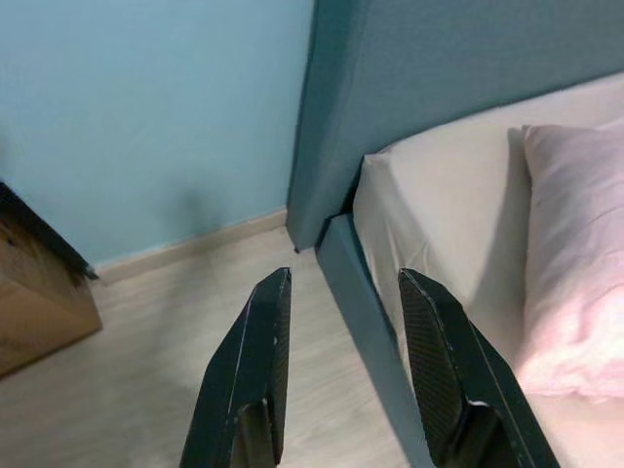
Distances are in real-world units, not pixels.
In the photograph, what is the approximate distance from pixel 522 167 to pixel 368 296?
31.2 cm

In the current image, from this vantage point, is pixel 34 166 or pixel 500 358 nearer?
pixel 500 358

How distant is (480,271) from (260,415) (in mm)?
457

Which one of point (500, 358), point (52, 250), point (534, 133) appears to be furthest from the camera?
point (52, 250)

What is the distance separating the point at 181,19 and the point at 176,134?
17.2cm

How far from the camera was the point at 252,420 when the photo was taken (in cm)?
6.7

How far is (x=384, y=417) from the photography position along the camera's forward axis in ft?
2.562

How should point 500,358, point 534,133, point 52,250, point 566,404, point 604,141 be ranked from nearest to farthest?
1. point 500,358
2. point 566,404
3. point 604,141
4. point 534,133
5. point 52,250

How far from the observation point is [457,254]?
483 millimetres

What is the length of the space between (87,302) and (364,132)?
645mm

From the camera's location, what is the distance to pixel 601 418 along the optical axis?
0.374 metres

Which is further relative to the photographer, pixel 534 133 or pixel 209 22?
pixel 534 133

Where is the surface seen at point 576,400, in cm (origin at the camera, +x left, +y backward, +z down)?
(-25.7, -38.2, 16.5)

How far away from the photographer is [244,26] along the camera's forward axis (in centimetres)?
43.7

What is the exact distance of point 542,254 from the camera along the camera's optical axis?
0.394 meters

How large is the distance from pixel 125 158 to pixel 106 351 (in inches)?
18.69

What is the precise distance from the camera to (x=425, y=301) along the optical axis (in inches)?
3.53

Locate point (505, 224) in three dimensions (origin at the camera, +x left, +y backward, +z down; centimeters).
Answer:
(-24.8, -50.5, -0.8)

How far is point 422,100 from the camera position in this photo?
524mm

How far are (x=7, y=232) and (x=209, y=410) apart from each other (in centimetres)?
61.9

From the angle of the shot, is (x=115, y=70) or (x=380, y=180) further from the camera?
(x=380, y=180)

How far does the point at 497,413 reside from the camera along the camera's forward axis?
0.065 metres

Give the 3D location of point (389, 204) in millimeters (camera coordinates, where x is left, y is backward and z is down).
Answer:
(-107, -547, -37)
